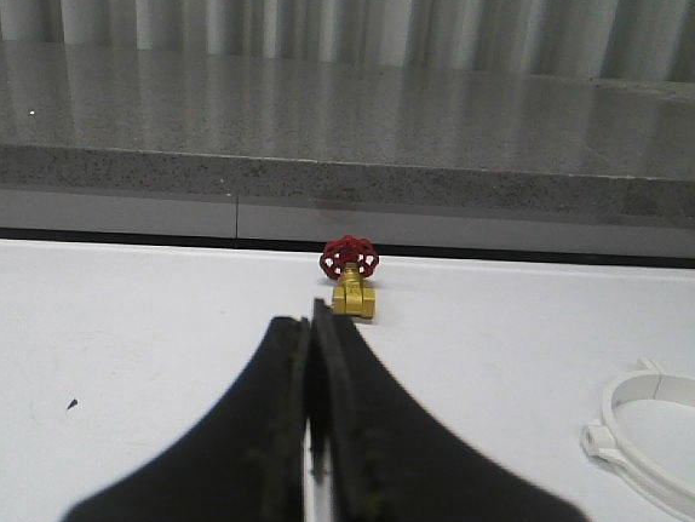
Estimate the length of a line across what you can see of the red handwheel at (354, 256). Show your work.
True size ~ 5.0 cm
Opposite edges: (321, 258), (378, 255)
Size in the image = sqrt((378 - 321)**2 + (258 - 255)**2) = 57 px
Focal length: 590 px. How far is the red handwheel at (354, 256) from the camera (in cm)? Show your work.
Distance = focal length * true size / size in the image = 590 * 5.0 / 57 = 51.8 cm
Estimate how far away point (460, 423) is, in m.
0.383
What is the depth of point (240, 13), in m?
1.016
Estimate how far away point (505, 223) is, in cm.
58.7
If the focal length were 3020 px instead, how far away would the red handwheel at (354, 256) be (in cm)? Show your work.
Distance = focal length * true size / size in the image = 3020 * 5.0 / 57 = 264.9 cm
